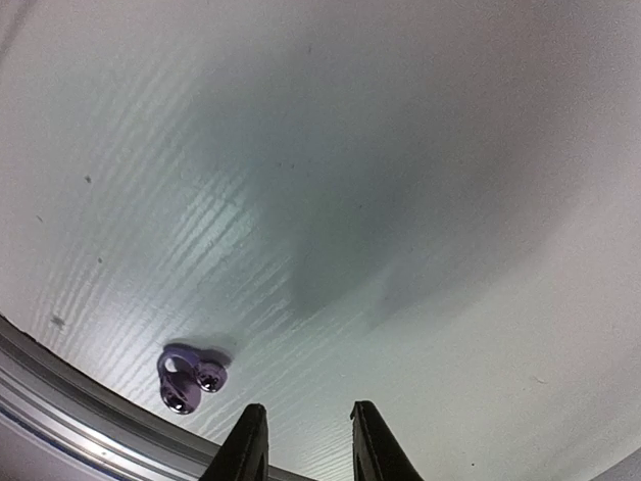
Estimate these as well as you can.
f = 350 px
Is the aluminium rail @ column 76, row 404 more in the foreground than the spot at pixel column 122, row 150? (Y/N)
N
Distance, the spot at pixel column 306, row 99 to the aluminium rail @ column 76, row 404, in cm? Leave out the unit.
19.1
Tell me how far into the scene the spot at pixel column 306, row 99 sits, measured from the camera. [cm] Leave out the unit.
8.1
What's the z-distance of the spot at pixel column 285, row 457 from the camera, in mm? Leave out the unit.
172
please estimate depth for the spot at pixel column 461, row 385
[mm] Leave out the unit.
140
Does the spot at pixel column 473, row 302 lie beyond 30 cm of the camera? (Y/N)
N
